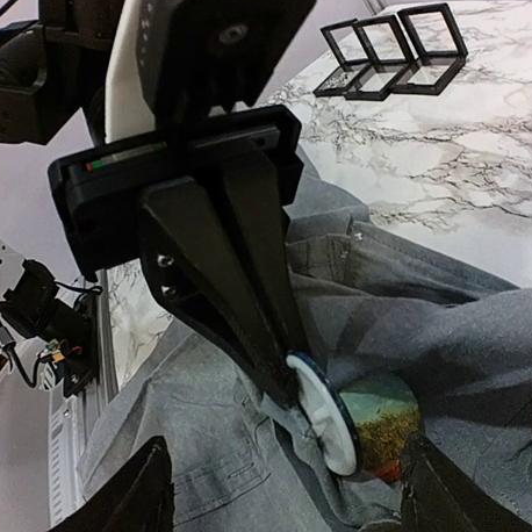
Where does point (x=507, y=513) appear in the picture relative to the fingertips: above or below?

Point (x=507, y=513) appears below the fingertips in the picture.

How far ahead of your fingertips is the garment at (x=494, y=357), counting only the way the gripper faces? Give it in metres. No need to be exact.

About 0.03 m along the axis.

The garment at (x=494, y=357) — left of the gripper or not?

no

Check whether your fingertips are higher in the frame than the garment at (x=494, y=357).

No.

